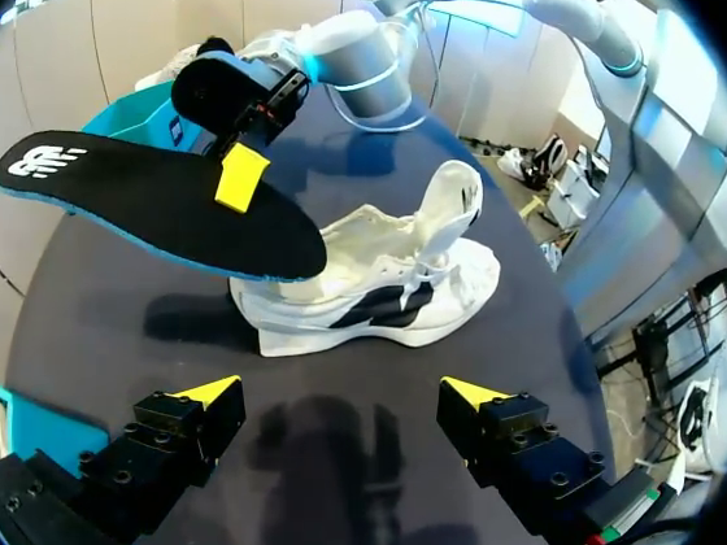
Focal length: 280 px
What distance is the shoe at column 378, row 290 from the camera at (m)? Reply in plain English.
Approximately 0.215 m.

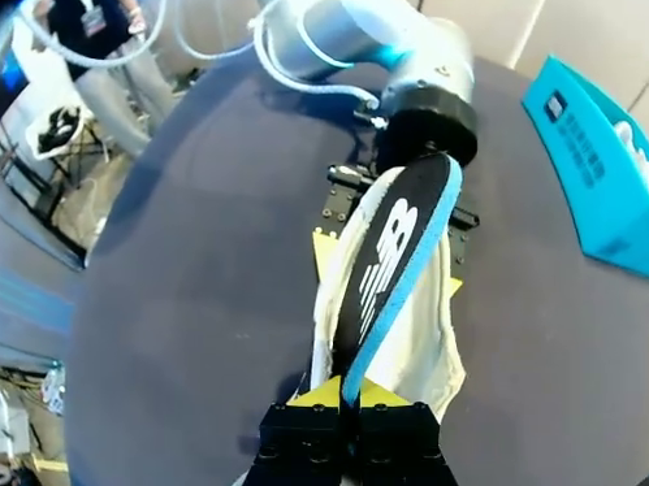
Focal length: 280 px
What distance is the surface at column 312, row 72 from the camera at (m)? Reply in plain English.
Approximately 0.295 m.

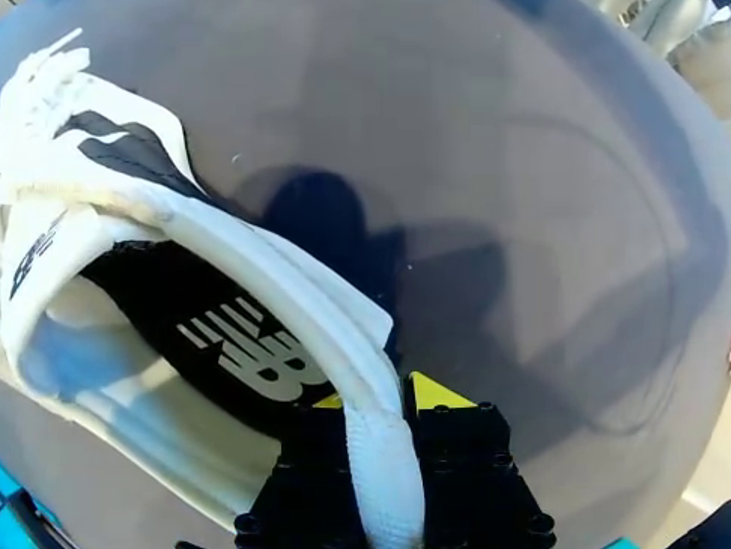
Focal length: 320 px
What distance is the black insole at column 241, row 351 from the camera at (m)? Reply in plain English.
Approximately 0.125 m.

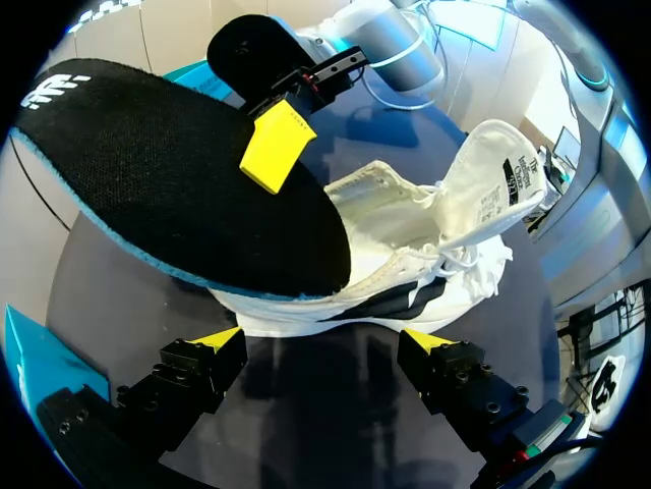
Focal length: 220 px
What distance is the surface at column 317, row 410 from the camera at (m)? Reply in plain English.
Approximately 0.147 m.

